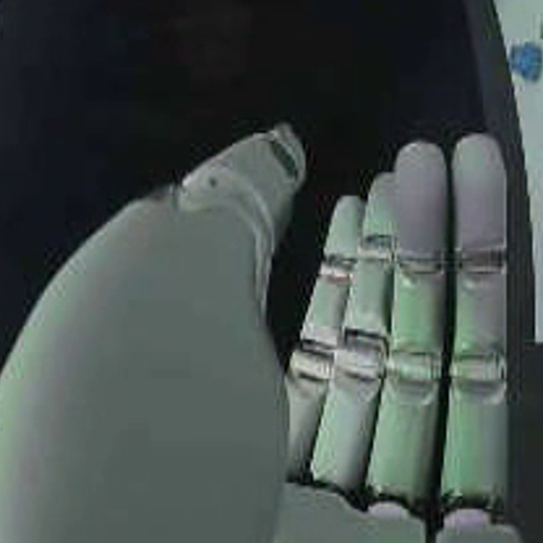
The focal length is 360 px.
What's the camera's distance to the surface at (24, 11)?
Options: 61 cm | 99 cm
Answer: 99 cm
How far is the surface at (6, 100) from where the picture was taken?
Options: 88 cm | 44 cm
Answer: 88 cm
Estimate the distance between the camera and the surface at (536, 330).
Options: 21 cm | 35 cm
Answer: 21 cm
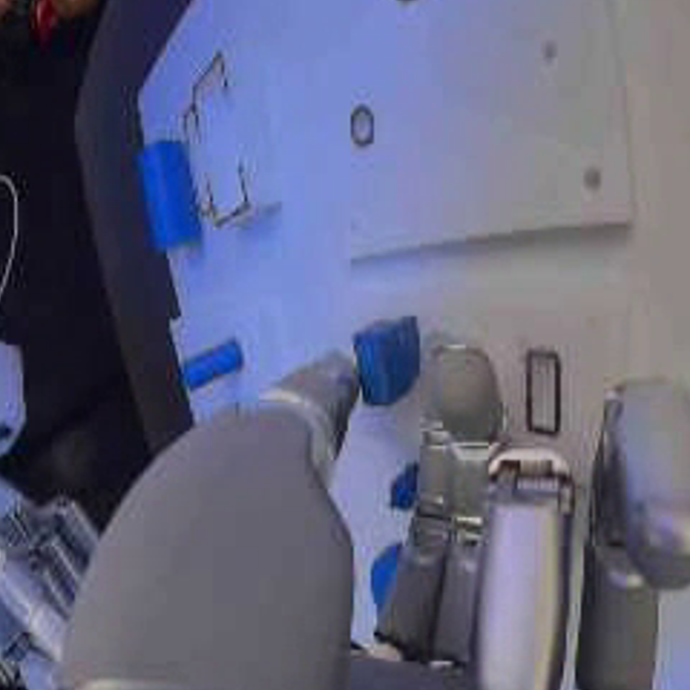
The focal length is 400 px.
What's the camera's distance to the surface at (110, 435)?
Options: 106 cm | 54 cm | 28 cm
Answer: 106 cm
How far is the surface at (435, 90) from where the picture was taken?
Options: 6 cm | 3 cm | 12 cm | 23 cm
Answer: 12 cm
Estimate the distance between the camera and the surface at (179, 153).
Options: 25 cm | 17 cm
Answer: 25 cm
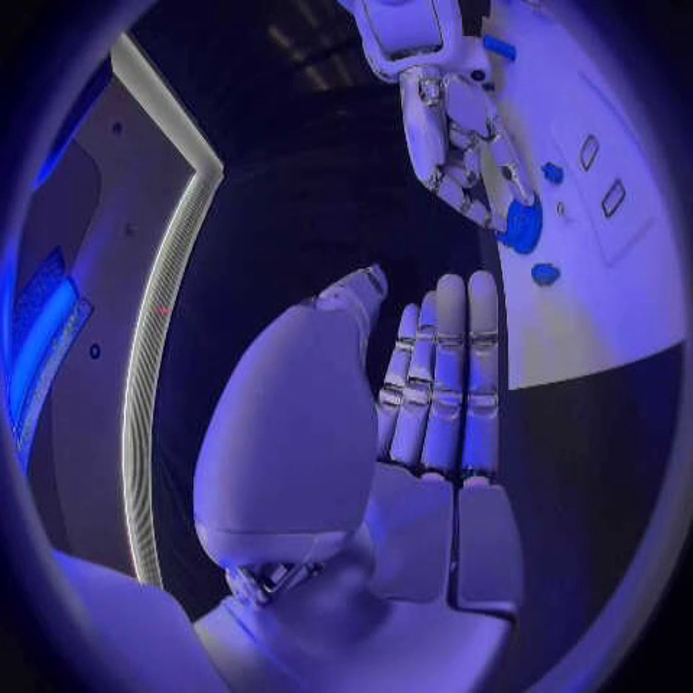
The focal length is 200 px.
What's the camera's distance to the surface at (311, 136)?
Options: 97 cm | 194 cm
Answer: 97 cm
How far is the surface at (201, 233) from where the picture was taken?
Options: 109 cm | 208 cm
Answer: 109 cm
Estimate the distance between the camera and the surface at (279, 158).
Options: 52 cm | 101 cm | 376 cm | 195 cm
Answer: 101 cm
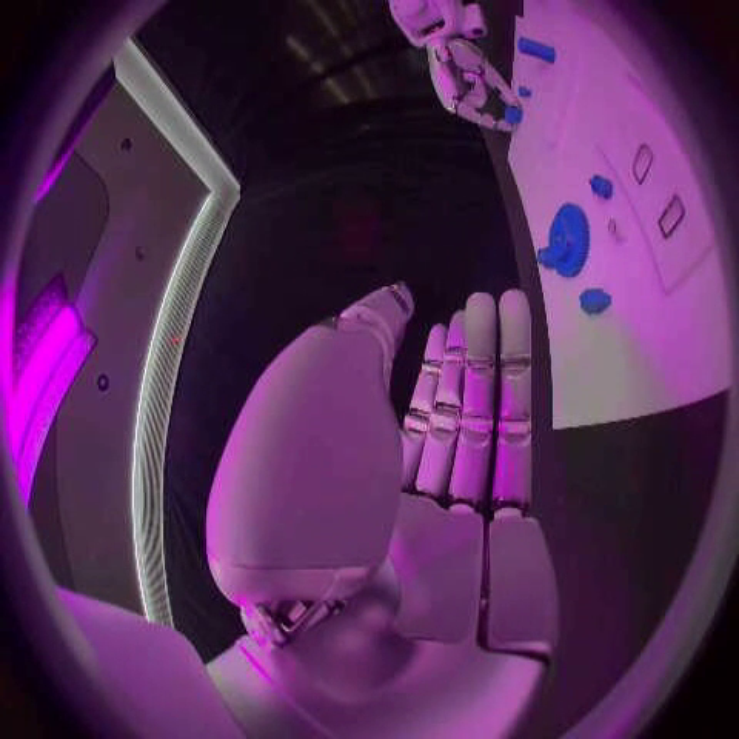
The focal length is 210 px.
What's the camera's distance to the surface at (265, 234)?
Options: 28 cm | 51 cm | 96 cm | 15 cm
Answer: 96 cm
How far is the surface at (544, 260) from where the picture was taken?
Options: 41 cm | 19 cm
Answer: 19 cm
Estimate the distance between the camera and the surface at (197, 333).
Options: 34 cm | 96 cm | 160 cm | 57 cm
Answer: 96 cm
